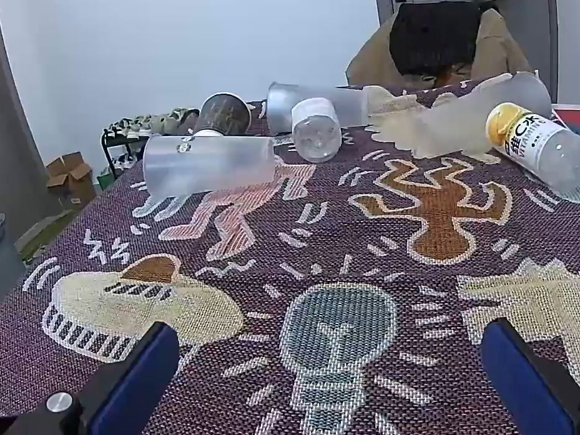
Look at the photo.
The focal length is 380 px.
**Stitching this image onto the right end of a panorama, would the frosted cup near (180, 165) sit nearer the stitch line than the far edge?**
Yes

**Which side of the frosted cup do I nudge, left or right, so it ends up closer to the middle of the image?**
Left

